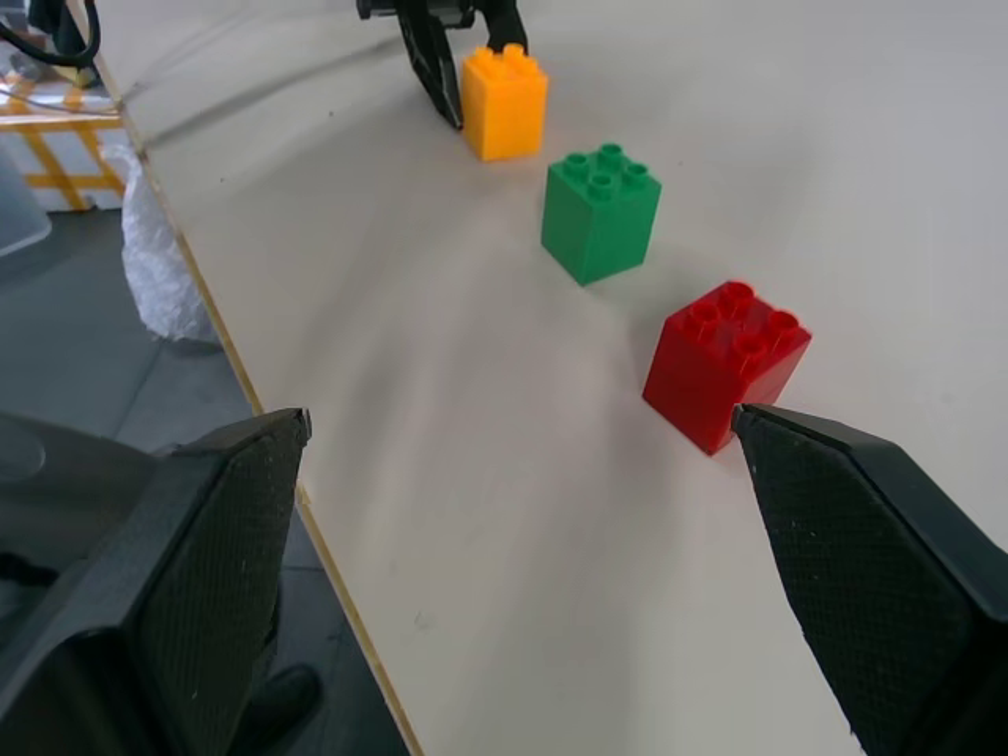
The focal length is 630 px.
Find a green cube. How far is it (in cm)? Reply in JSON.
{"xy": [604, 196], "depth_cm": 22.0}
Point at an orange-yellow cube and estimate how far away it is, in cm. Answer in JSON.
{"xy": [506, 85], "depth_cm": 27.5}
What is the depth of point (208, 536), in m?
0.067
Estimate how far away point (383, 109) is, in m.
0.332
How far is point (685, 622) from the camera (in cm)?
15.8
